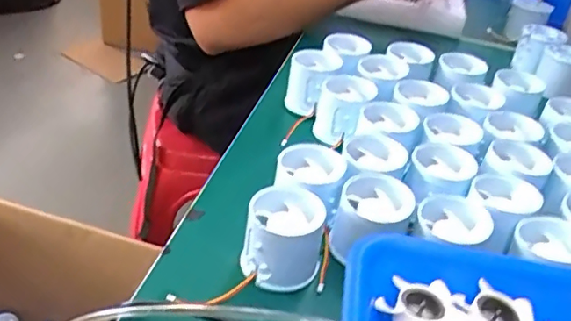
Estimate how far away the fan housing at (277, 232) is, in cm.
40.5
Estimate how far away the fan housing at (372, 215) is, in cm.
41.7
